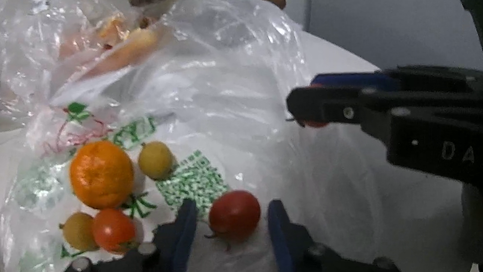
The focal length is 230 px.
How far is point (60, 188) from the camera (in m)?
0.148
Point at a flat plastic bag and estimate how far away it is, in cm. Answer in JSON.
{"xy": [195, 176], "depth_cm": 15.6}
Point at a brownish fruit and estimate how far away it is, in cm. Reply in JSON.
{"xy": [77, 230], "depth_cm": 10.8}
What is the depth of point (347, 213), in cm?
12.7
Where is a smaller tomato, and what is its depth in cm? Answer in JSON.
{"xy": [114, 230], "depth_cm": 10.6}
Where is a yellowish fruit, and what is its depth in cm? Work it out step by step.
Position in the image: (155, 159)
Endpoints: (140, 150), (172, 171)
Apparent size = sqrt((172 - 140)^2 + (171 - 150)^2) = 38 px
Real size: about 2.6 cm
Depth = focal length * real size / apparent size = 230 * 2.6 / 38 = 15.7 cm
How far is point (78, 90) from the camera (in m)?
0.155
